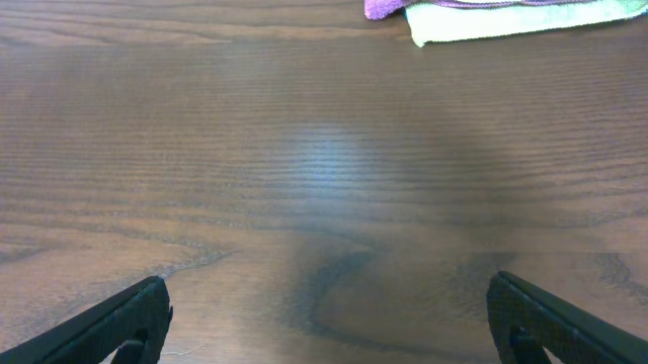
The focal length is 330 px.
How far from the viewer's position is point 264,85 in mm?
250

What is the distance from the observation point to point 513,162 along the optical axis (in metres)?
0.209

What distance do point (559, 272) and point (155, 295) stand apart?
195 millimetres

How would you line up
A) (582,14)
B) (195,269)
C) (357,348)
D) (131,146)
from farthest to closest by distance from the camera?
1. (582,14)
2. (131,146)
3. (195,269)
4. (357,348)

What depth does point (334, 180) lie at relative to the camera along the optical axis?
208mm

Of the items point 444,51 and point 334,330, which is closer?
point 334,330

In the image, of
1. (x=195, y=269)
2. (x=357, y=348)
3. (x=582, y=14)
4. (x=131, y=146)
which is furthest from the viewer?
(x=582, y=14)

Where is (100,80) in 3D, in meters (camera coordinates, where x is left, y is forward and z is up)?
(0.175, 0.259, 0.080)

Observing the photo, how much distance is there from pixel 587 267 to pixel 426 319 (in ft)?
0.309

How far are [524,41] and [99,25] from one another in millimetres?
365

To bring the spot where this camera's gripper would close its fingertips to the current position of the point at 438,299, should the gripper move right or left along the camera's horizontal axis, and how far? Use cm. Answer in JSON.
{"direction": "right", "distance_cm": 6.2}

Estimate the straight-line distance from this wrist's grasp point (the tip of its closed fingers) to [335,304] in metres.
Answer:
0.084

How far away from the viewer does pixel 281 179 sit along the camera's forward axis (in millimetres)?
210

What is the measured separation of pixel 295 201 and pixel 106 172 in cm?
12.9

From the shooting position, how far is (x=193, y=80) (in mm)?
255

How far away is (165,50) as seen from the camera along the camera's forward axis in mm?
274

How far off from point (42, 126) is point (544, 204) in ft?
1.131

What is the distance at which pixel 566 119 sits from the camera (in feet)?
0.735

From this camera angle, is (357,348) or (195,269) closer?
(357,348)

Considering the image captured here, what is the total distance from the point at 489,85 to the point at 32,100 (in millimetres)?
347

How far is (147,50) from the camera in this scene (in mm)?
274

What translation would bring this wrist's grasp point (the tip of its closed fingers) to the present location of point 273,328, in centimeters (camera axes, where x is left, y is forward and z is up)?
(2.4, 7.3, -4.1)

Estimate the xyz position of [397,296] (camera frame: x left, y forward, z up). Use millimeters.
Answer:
(-40, 173, -61)

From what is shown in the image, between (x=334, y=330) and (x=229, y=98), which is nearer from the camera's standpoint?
(x=334, y=330)

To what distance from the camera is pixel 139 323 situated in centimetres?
8.4

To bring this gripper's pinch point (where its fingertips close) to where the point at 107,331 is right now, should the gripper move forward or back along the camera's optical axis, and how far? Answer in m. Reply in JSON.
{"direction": "back", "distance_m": 0.022}

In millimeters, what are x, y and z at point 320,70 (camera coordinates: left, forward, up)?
(1, 256, 86)
